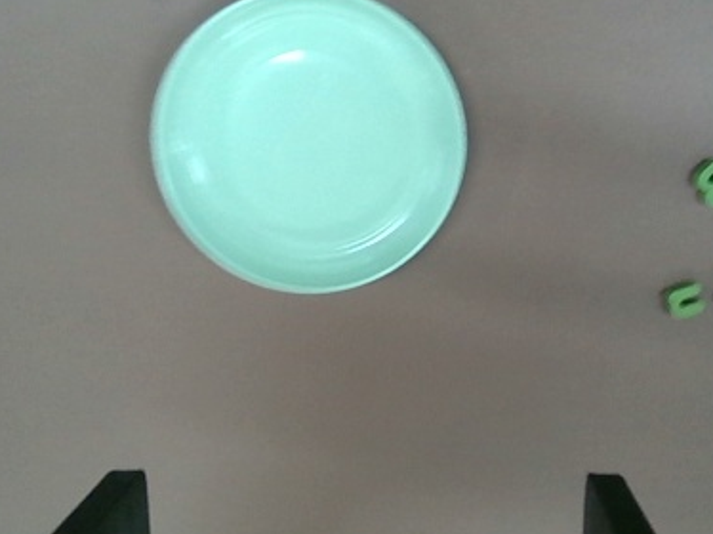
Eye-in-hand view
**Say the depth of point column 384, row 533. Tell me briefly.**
61.0 cm or so.

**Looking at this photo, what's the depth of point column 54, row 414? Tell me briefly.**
The depth is 57.6 cm.

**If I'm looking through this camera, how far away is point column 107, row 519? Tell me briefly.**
Somewhere near 13.5 cm.

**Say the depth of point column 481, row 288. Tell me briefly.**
Roughly 53.9 cm.

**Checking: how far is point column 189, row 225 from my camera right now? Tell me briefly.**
About 50.1 cm.

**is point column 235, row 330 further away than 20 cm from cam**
Yes

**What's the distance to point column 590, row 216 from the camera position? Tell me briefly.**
Point column 590, row 216 sits about 52.0 cm away.

